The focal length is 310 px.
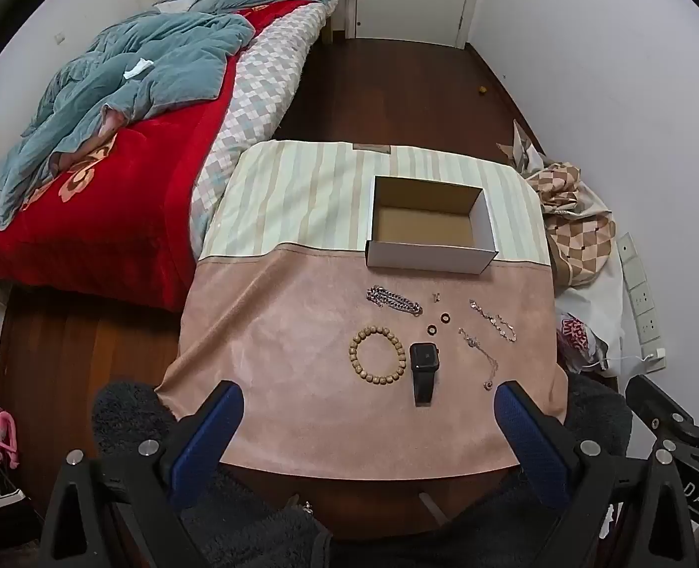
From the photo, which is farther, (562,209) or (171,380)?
(562,209)

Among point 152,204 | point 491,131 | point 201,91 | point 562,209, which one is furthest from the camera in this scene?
point 491,131

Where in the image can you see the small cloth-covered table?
[290,394]

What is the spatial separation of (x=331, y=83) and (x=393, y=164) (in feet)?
4.249

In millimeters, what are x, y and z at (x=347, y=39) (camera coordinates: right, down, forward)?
(-51, -1888, 1797)

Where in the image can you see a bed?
(116,195)

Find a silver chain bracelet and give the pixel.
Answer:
(395, 300)

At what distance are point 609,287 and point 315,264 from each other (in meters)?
0.887

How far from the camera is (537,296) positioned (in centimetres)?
42.7

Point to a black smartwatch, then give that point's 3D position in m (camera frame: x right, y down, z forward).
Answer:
[425, 366], at (0.088, 0.097, 0.340)

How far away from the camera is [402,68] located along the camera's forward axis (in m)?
1.558

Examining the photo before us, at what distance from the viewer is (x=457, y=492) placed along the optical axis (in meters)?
0.665

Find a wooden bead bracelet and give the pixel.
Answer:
(378, 356)

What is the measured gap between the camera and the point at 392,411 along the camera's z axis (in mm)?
362

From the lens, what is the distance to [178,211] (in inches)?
18.03

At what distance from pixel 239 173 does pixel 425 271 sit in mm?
384

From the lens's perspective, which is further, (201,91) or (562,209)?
(562,209)

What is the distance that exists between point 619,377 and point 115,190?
4.745 feet

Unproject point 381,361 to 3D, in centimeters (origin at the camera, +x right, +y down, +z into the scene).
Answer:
(4.2, 10.1, 39.0)

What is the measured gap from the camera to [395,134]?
1.249 m

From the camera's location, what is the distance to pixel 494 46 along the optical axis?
53.32 inches

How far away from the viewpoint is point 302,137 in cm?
123.3
